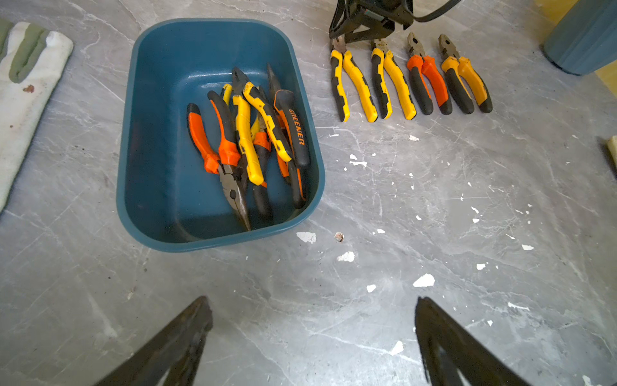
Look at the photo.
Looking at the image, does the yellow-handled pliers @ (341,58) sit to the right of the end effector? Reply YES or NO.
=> YES
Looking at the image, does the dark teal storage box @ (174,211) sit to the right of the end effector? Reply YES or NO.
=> NO
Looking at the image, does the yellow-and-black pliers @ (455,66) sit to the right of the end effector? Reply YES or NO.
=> YES
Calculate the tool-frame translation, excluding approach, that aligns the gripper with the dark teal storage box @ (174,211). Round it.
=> 0.14 metres to the left and 0.03 metres down
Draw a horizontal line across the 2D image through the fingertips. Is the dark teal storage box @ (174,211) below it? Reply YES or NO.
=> NO
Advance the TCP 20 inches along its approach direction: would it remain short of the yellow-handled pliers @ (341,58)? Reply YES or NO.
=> NO
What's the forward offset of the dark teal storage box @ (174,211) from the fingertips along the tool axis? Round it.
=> ~0.12 metres
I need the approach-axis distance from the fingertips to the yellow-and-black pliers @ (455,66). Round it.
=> ~0.35 metres
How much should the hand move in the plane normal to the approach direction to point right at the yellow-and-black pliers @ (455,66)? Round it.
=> 0.24 metres to the right and 0.09 metres up
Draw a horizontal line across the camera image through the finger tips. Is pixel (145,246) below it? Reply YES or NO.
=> NO
